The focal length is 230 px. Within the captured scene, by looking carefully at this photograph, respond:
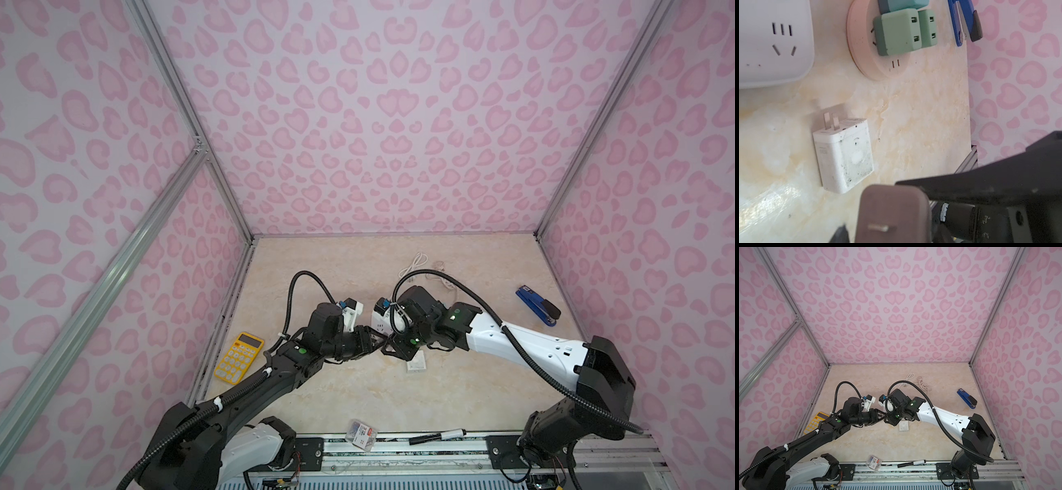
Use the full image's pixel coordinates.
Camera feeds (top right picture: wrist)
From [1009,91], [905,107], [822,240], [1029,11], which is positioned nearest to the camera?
[822,240]

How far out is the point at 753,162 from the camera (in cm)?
17.5

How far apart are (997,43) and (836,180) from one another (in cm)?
62.8

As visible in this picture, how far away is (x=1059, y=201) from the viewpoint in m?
0.11

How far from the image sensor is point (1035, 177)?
0.318 ft

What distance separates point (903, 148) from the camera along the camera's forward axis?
1.210 feet

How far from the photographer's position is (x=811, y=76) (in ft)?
0.71

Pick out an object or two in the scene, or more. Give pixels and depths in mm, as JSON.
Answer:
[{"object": "plug", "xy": [889, 217], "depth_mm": 86}]

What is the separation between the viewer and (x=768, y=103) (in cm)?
18.2

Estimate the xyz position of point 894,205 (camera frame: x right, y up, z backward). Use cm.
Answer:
(-0.3, -2.9, -8.7)

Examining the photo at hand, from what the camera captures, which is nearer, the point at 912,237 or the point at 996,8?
the point at 912,237

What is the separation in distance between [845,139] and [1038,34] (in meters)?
0.63

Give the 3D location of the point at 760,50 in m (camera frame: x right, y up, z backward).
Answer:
(-0.095, 0.044, -0.147)

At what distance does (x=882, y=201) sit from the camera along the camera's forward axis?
0.291 ft

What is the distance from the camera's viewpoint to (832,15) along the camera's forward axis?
0.24m

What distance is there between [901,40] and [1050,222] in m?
0.19

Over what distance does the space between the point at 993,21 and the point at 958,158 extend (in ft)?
1.26

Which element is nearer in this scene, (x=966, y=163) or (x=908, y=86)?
(x=908, y=86)
